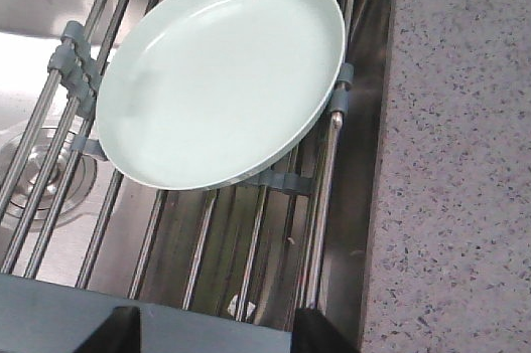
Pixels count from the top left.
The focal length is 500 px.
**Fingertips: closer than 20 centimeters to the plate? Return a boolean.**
False

